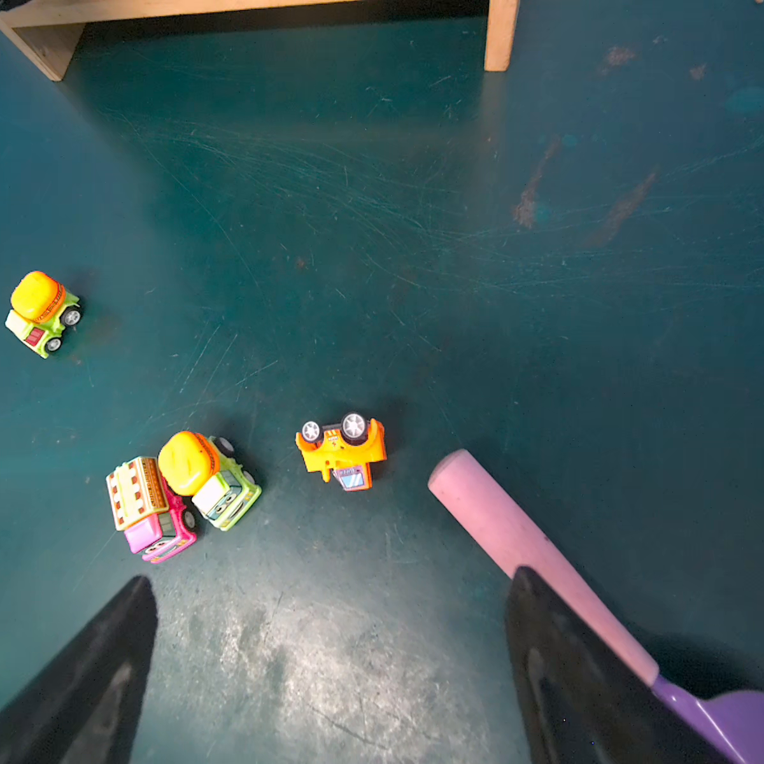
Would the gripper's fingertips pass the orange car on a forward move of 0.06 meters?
no
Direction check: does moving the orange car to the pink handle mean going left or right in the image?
right
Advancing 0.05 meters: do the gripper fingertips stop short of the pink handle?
yes
